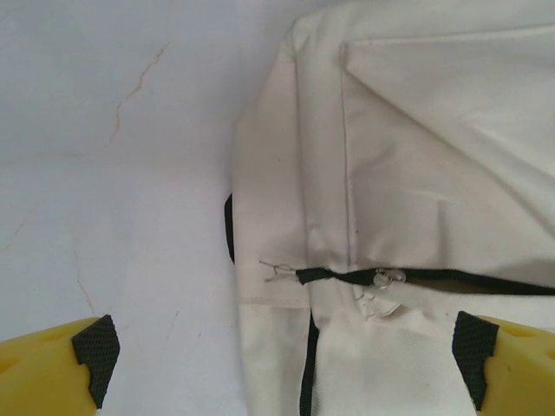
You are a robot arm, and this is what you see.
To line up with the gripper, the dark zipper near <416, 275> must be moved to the left in this image.
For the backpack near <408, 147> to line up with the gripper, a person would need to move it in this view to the left.
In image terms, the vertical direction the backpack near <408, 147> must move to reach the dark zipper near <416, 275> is down.
